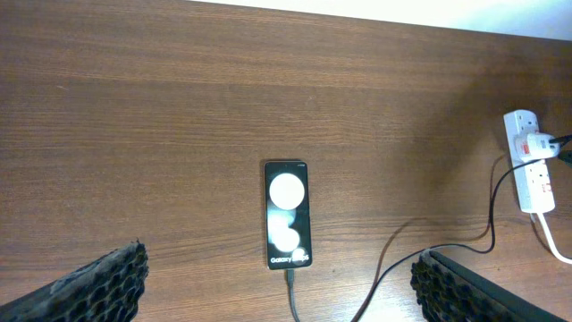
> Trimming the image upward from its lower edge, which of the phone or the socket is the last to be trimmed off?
the socket
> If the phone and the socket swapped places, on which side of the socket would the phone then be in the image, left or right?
right
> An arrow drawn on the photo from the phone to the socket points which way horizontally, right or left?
right
